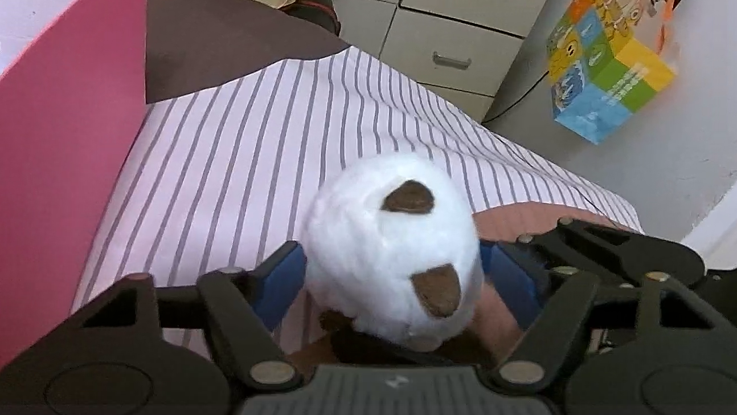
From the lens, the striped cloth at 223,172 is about 21.1 cm away.
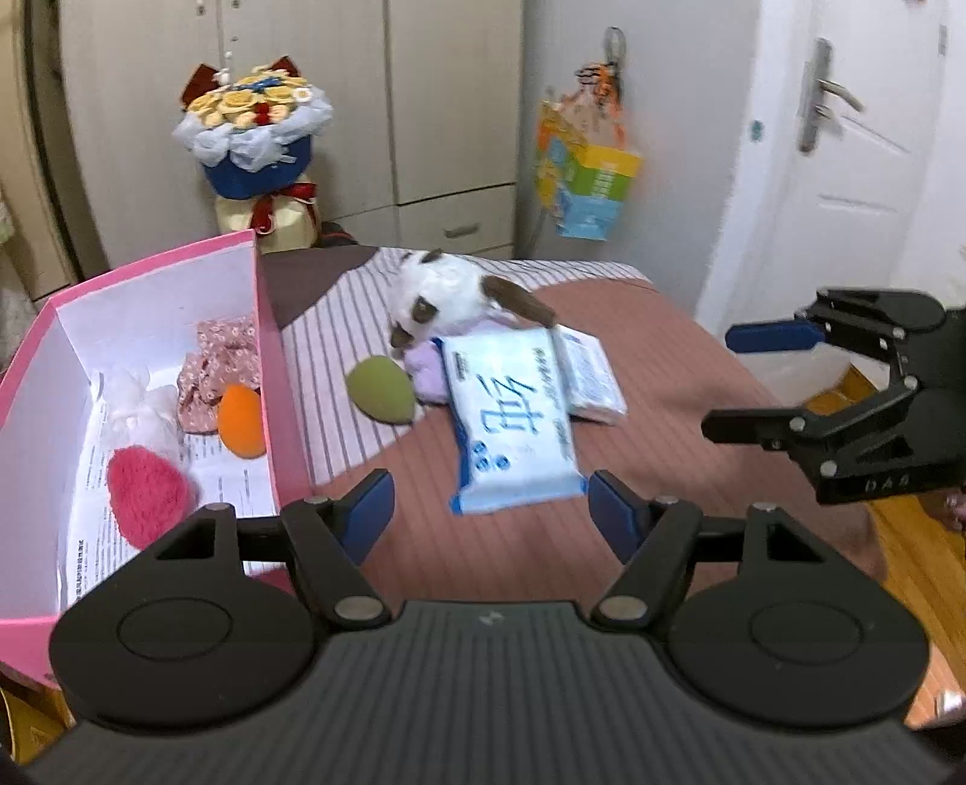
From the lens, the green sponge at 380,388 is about 29.2 cm away.
